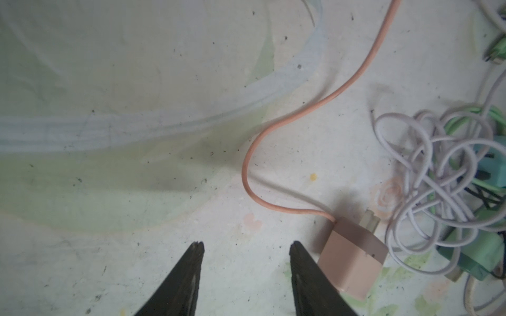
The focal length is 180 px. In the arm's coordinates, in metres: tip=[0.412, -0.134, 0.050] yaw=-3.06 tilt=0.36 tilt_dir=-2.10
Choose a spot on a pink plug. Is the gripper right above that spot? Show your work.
Pink plug: pixel (353, 262)
Going straight down, the gripper lands at: (233, 214)
Offset right in the image: about 0.083 m
Offset up in the image: about -0.030 m
Image right, in the arm's axes = (cos(yaw), sin(yaw)) = (cos(-3.06), sin(-3.06)) = (-0.997, -0.082)
Image up, in the arm's axes = (-sin(yaw), cos(yaw)) = (0.082, -0.997)
Move = offset right * image right + offset up * image up = 0.083 * (-0.997, -0.082) + (-0.030) * (0.082, -0.997) = (-0.085, 0.023) m
New position = tip + move = (0.412, -0.134) + (-0.085, 0.023) = (0.327, -0.111) m
Length of the move = sqrt((-0.085)^2 + 0.023^2) = 0.088 m
Lined up (within 0.02 m)? 0.088 >= 0.02, so no
